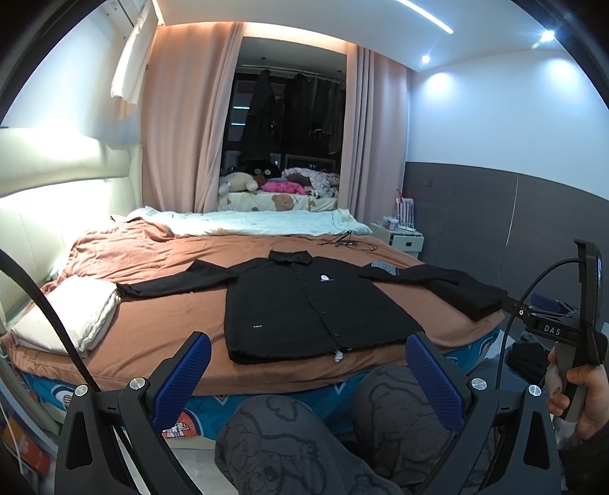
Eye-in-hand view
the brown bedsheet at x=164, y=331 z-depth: 1.5 feet
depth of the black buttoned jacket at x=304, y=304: 2.1 feet
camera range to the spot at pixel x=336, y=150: 7.6 feet
